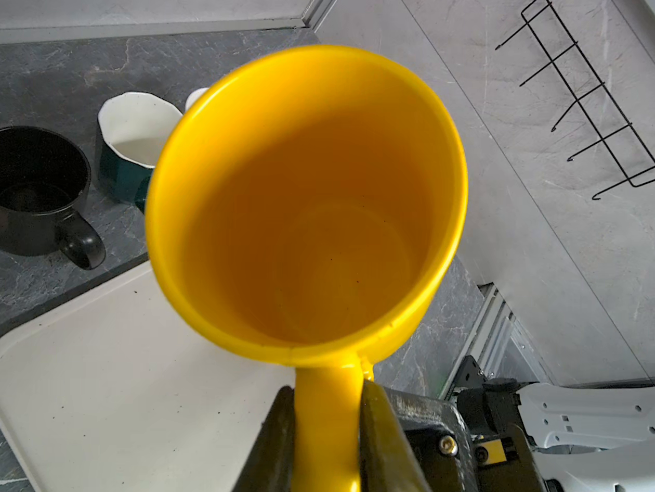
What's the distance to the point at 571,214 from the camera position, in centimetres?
Approx. 66.5 centimetres
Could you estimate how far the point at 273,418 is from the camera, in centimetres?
Approx. 8.2 centimetres
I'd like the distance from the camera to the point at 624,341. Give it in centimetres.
Approx. 71.2 centimetres
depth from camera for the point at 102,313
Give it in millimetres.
Approx. 373 millimetres
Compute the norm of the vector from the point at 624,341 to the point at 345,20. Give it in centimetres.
Approx. 86.6 centimetres
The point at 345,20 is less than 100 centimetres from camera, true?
Yes
